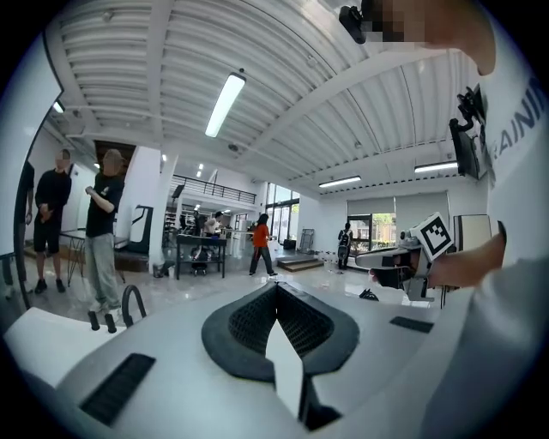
Prompt: Could you figure out which of the spot at (281, 225) and the spot at (310, 111) is farther away?
Response: The spot at (281, 225)

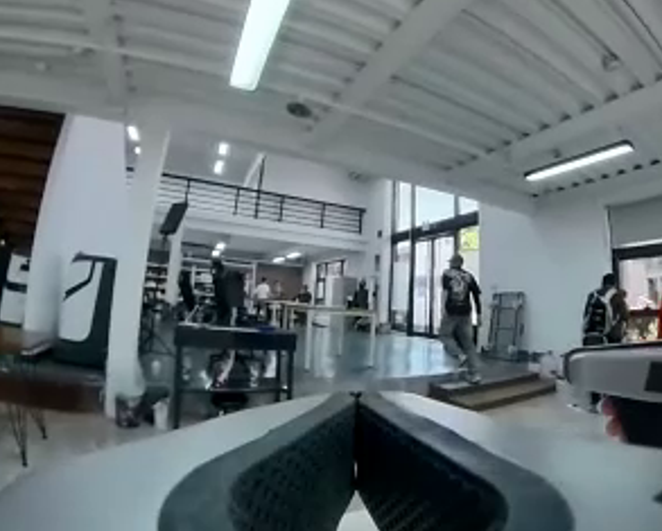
Prompt: Could you figure out which of the spot at (129, 364) and the spot at (416, 154) is farther away?
Response: The spot at (416, 154)

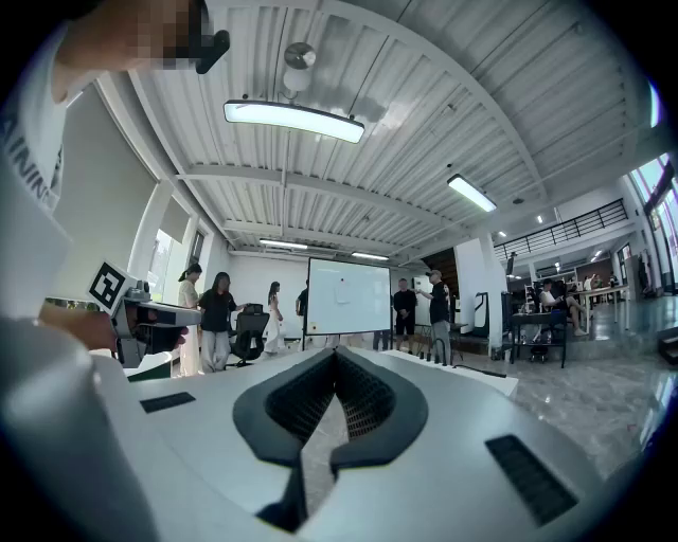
Prompt: Could you figure out which of the spot at (456, 155) and the spot at (435, 245) is farther away?
Response: The spot at (435, 245)

